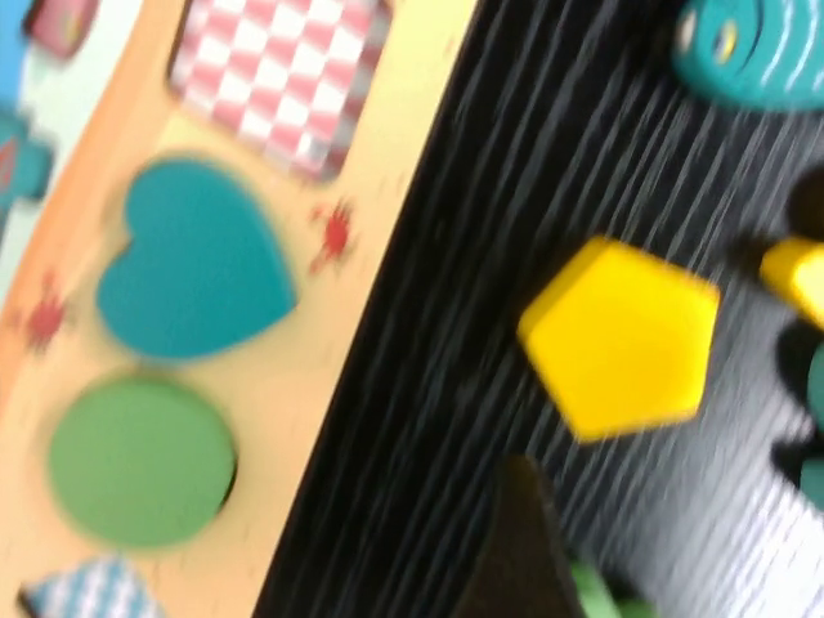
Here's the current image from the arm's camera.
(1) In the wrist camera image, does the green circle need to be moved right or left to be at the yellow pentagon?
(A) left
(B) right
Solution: (B)
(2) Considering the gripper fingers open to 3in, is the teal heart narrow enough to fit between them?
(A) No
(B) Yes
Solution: (B)
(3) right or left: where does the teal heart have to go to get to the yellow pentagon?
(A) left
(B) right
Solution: (B)
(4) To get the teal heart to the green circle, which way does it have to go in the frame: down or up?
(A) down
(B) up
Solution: (A)
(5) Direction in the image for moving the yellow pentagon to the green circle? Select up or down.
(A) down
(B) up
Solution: (A)
